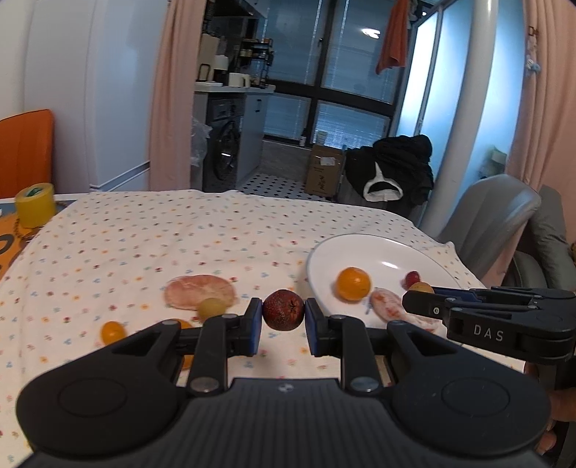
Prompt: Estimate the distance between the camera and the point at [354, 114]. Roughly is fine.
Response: about 99 inches

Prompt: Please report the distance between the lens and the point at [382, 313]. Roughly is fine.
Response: about 11 inches

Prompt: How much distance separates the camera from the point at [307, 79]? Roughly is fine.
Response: about 96 inches

